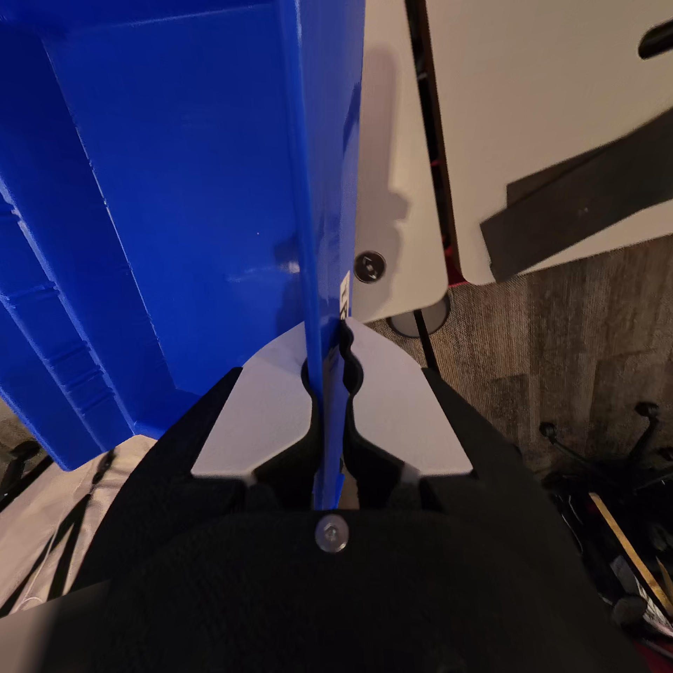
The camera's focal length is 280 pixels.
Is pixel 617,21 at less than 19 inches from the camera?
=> Yes.
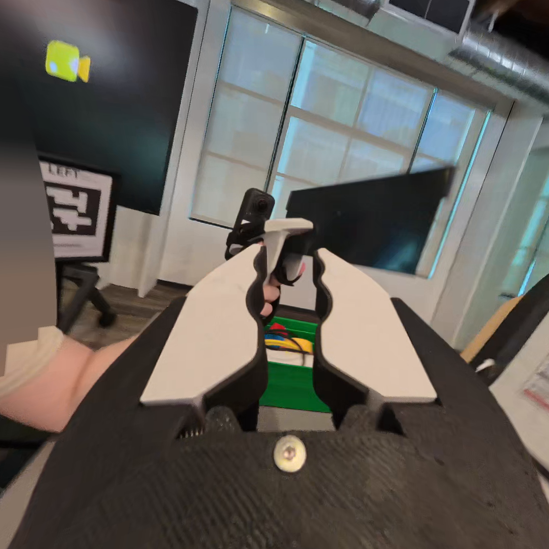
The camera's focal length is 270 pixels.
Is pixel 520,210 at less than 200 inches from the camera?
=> Yes.
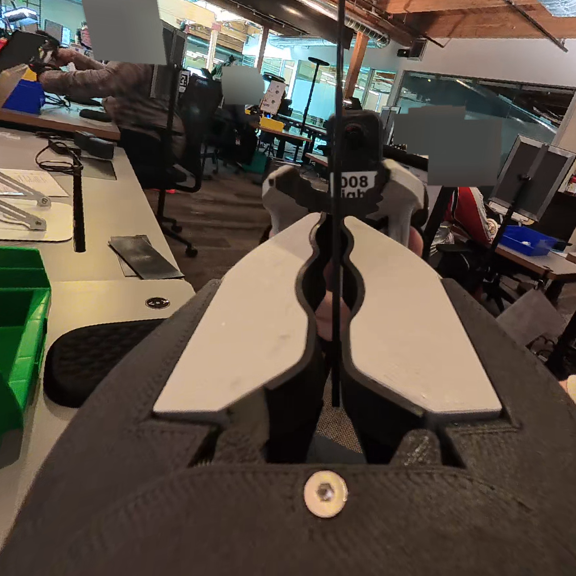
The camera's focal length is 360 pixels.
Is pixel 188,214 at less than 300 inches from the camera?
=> Yes.
